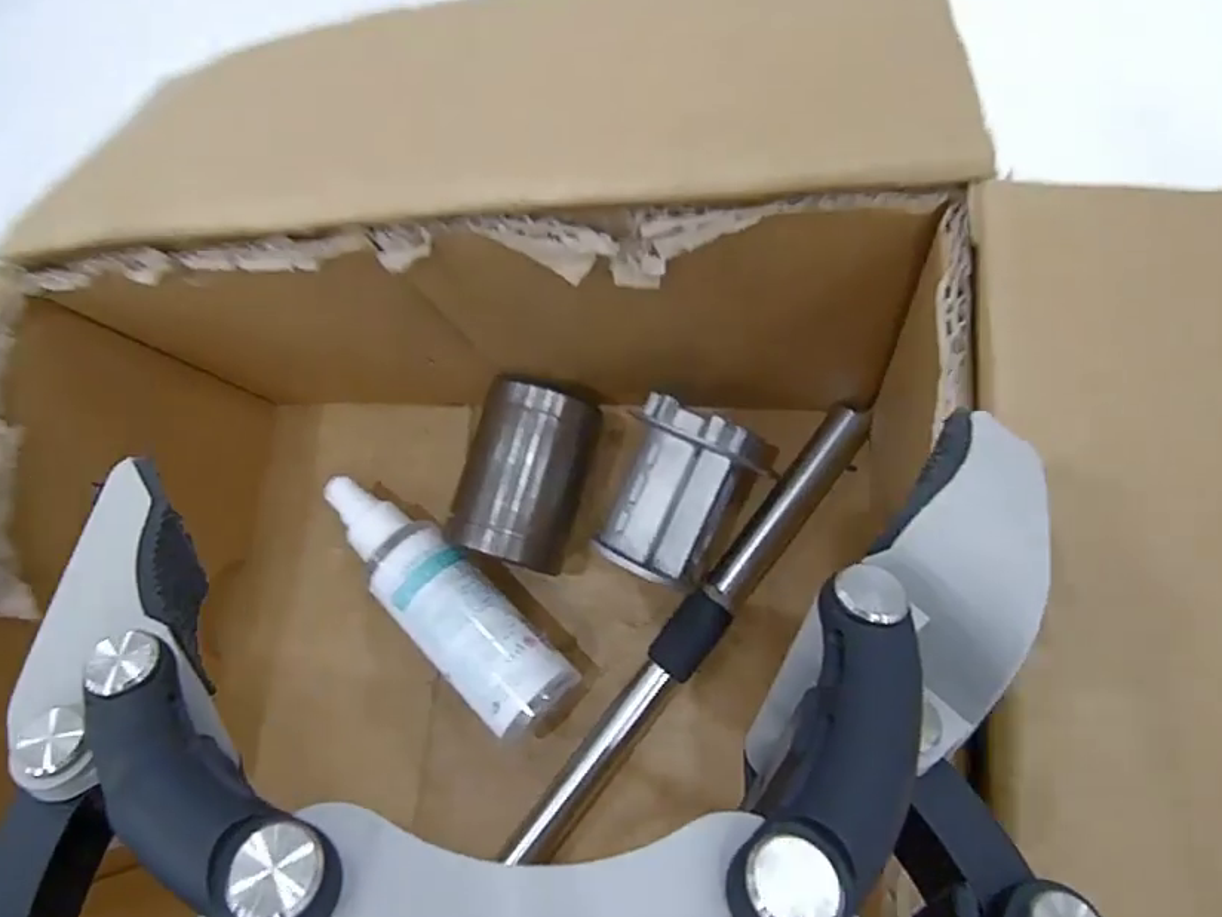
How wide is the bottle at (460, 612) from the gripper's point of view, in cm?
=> Just about 3.7 cm.
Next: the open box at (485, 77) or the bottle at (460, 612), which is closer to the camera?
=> The open box, I think.
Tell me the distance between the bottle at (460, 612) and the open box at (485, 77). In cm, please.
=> Somewhere around 18.8 cm.
